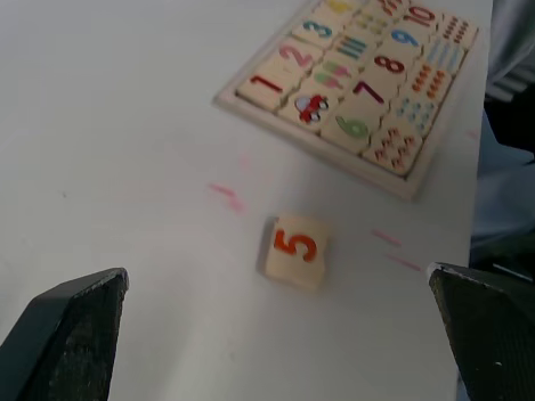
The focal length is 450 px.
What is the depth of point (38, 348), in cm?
6.4
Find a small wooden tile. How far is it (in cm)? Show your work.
Location: (299, 239)
Edge pixels: (270, 246), (324, 257)
Size in the image = √((324 - 270)² + (257 - 246)²) = 55 px
Physical size ≈ 2.7 cm
Depth = focal length · physical size / size in the image = 450 · 2.7 / 55 = 22.1 cm
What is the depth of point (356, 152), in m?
0.26
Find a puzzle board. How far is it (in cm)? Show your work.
Location: (359, 78)
Edge pixels: (278, 33), (449, 116)
Size in the image = √((449 - 278)² + (116 - 33)²) = 190 px
Physical size ≈ 12.5 cm
Depth = focal length · physical size / size in the image = 450 · 12.5 / 190 = 29.6 cm
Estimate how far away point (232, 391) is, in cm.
18.2
